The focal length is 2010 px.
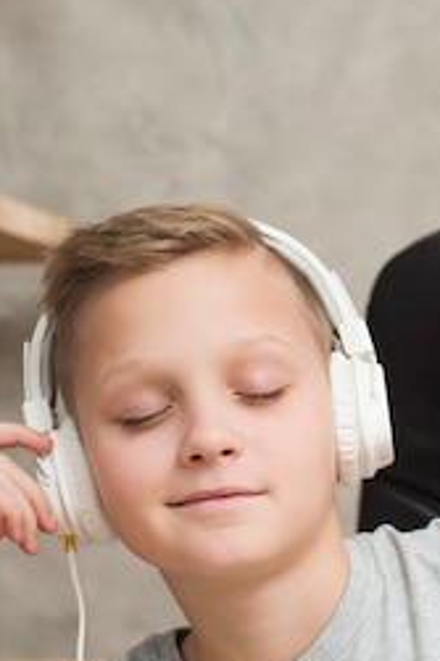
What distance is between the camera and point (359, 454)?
4.22 ft

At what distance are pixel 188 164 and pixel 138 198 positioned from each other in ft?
0.27

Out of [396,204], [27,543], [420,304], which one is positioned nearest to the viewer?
[27,543]

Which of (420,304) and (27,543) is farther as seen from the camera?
(420,304)

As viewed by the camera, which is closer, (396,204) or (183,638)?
(183,638)

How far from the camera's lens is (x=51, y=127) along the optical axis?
258cm

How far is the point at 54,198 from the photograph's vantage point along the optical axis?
257 centimetres

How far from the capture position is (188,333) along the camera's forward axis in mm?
1275

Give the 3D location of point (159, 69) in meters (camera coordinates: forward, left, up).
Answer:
(2.54, 0.08, 0.33)

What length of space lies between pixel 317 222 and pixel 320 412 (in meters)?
1.19

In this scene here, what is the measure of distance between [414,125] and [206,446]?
1.27 meters

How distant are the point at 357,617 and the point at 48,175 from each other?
1.35 metres

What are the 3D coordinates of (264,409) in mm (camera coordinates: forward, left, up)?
(1269, -28, -50)

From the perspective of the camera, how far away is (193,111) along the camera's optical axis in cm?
252

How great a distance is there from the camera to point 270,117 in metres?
2.49

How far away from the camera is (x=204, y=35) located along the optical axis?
2522 mm

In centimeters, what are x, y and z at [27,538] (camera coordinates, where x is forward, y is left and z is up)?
(128, 12, -13)

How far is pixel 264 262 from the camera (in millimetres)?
1347

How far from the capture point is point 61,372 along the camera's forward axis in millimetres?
1338

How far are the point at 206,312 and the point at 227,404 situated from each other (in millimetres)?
66

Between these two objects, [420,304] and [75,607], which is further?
[75,607]

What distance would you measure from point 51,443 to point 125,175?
51.3 inches

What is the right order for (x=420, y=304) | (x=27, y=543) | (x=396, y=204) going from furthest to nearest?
(x=396, y=204), (x=420, y=304), (x=27, y=543)
